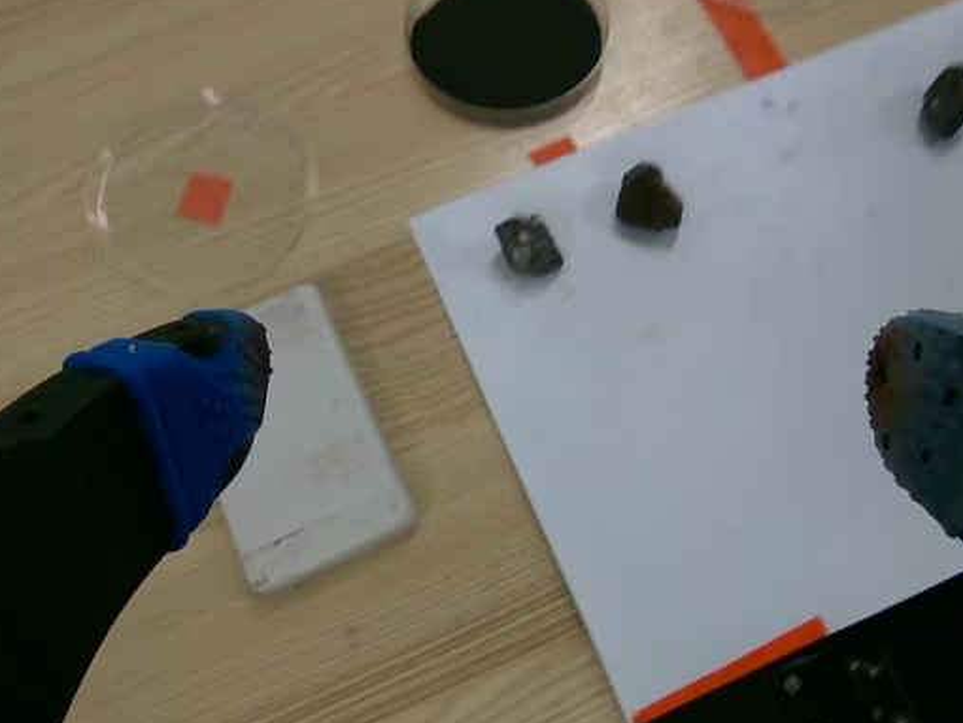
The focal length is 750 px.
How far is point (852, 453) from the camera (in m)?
0.278
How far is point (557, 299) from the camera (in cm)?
29.6
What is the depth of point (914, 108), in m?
0.318
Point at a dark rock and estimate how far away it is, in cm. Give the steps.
Position in the image: (648, 204)
Opposite edges: (621, 190), (683, 203)
Size in the image = √((683 - 621)² + (203 - 190)²) = 63 px
True size ≈ 2.4 cm
Depth = focal length · true size / size in the image = 750 · 2.4 / 63 = 28.6 cm
